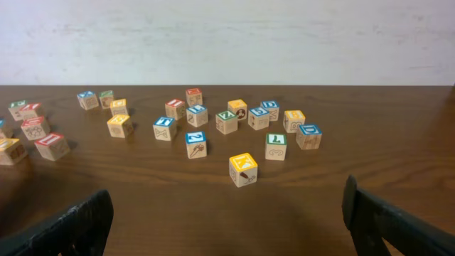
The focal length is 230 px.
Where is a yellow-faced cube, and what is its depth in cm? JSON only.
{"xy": [294, 117], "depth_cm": 41.3}
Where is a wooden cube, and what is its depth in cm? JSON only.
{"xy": [242, 163], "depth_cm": 31.0}
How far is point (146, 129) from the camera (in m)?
0.436
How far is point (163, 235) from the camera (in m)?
0.257
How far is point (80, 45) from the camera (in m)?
0.574
